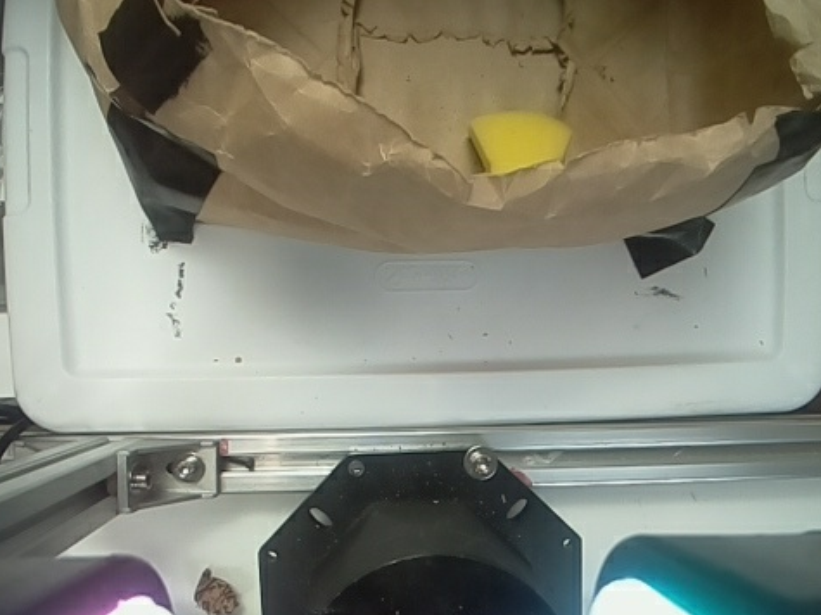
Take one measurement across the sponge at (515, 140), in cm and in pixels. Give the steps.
Physical size: about 4.2 cm
Edge pixels: (476, 149), (569, 128)
Size in pixels = sqrt((569 - 476)^2 + (149 - 128)^2) = 95 px
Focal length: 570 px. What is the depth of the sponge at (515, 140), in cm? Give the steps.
Distance = focal length * physical size / size in pixels = 570 * 4.2 / 95 = 25.2 cm
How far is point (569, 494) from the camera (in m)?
0.289
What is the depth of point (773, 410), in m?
0.283
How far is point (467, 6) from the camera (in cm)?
27.8
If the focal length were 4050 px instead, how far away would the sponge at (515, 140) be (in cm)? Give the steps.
Distance = focal length * physical size / size in pixels = 4050 * 4.2 / 95 = 179.1 cm
